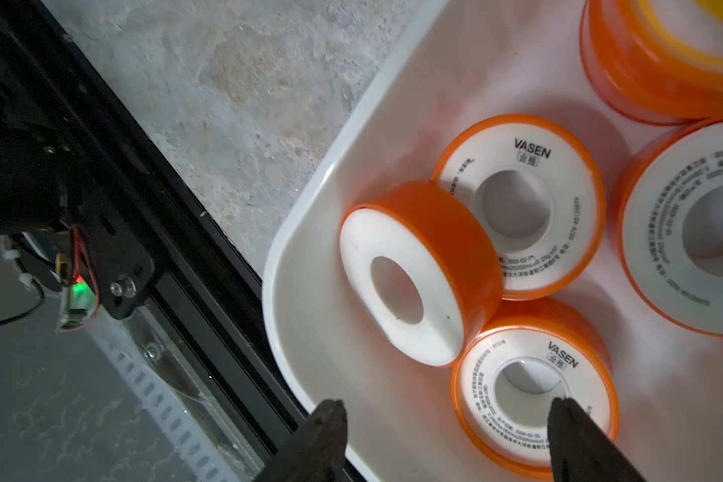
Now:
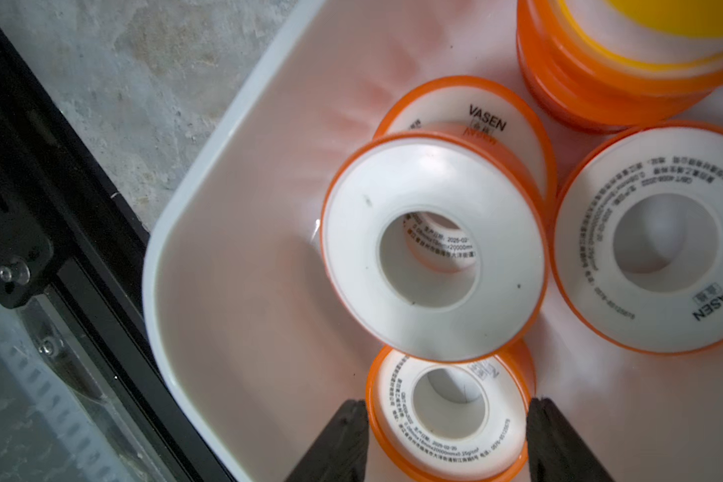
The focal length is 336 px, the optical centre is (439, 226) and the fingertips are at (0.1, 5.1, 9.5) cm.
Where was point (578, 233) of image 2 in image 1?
[646, 229]
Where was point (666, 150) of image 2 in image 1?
out of view
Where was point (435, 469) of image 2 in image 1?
[519, 456]
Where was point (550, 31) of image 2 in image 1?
[632, 30]
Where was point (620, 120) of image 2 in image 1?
[692, 113]
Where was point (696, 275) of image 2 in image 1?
out of view
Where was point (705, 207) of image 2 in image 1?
out of view
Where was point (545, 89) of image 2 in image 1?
[615, 85]
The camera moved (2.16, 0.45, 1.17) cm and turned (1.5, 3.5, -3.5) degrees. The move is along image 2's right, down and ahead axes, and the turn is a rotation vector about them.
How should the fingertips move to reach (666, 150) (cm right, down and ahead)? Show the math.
Same point in image 1: out of view, so can't triangulate
Depth by eye ≈ 10.3 cm
Right of the camera = (x - centre x) * depth / focal length = (666 - 439) * 10.3 / 336 = 7.0 cm
Down from the camera = (y - centre y) * depth / focal length = (150 - 226) * 10.3 / 336 = -2.3 cm
Offset = (right, down, depth) - fingertips = (7.0, -2.3, 10.3) - (0.1, 5.1, 9.5) = (6.9, -7.4, 0.8) cm
Between the fingers? no
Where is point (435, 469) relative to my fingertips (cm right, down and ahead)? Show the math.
Same point in image 1: (519, 456)
Lens distortion: small
Without the rotation = (519, 456) rotated by (-1.5, -3.5, 3.5) degrees = (484, 470)
Shift in x = 484 - 435 = 49 px
Pixels from centre = 484 - 439 = 45 px
Depth = (focal length * move right - pixels from centre * move ahead) / shift = (336 * 2.16 - 45 * 1.17) / 49 = (725.76 - 52.65) / 49 = 673.11 / 49 = 13.7 cm
Right of the camera ≈ -0.2 cm
Down from the camera ≈ 9.2 cm
Offset = (right, down, depth) - fingertips = (-0.2, 9.2, 13.7) - (0.1, 5.1, 9.5) = (-0.3, 4.1, 4.2) cm
Between the fingers? no
